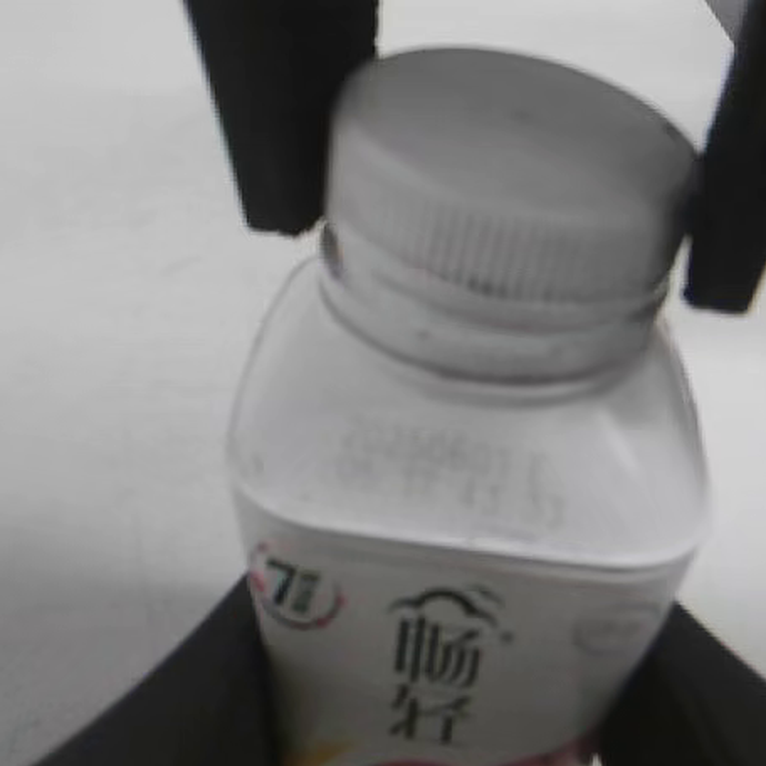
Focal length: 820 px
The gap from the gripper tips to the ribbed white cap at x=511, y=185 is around 6.9 centimetres.
